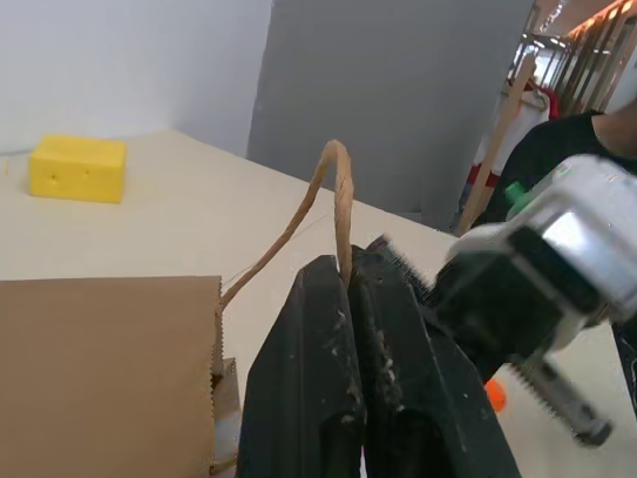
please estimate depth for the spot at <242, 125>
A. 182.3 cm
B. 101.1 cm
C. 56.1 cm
B

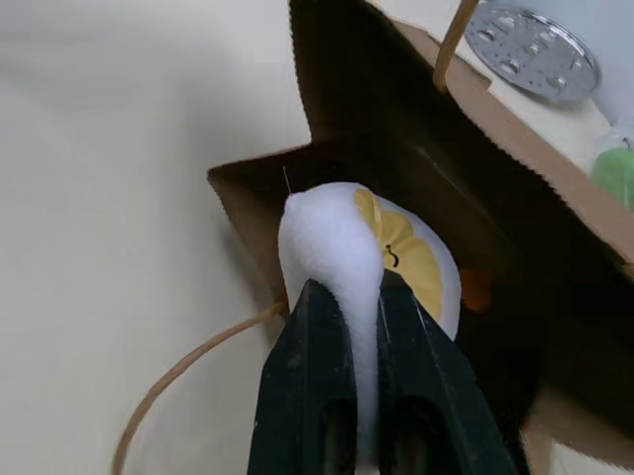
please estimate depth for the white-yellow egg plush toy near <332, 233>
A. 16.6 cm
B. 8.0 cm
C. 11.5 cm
B

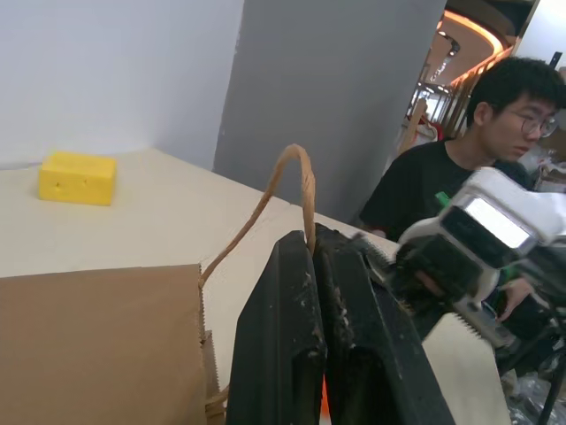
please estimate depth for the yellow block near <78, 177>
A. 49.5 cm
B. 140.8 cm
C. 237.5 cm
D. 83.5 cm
A

